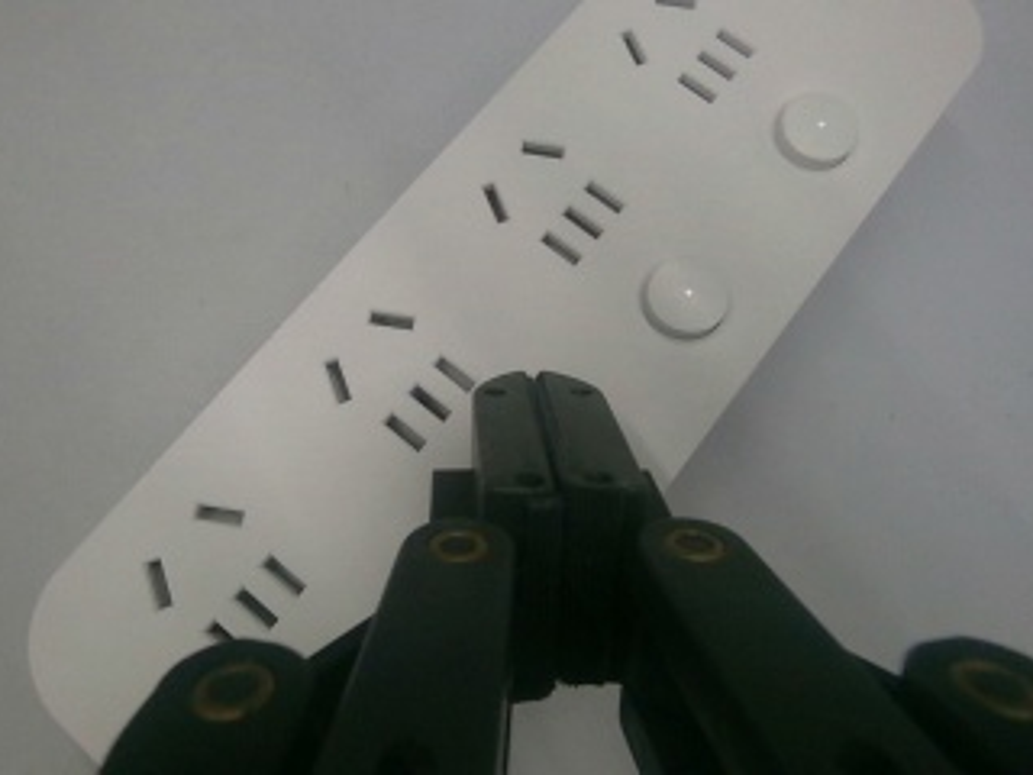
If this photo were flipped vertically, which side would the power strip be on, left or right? left
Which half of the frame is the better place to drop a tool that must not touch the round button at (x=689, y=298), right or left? left
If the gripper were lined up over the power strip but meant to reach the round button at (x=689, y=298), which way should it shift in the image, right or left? right
